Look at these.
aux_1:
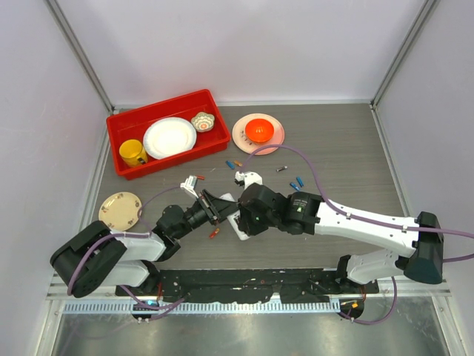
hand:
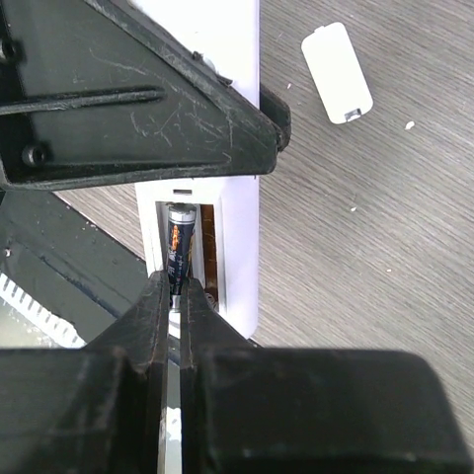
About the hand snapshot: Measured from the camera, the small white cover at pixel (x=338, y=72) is 245 mm away.
